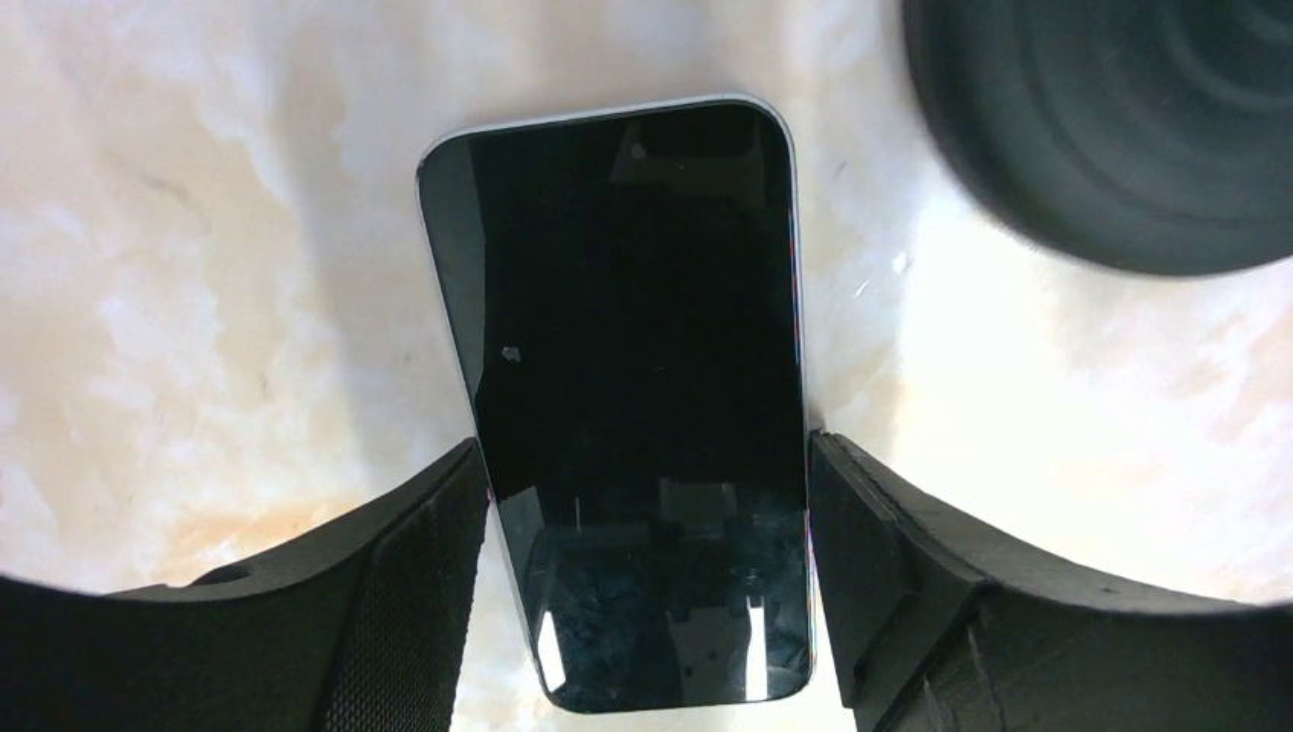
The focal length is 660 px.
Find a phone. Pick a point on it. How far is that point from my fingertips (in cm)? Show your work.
Where the fingertips would meet: pixel (657, 452), depth: about 14.9 cm
Phone: pixel (607, 217), depth: about 12.9 cm
Forward = object depth - fingertip depth = 12.9 - 14.9 = -2.0 cm
Right of the fingertips: about -1.0 cm
Down from the fingertips: about -4.8 cm
Straight-line distance = sqrt(forward^2 + right^2 + down^2) = sqrt((-2.0)^2 + (-1.0)^2 + (-4.8)^2) = 5.3 cm
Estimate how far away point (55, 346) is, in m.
0.145
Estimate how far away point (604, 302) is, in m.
0.135
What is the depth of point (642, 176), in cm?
12.6
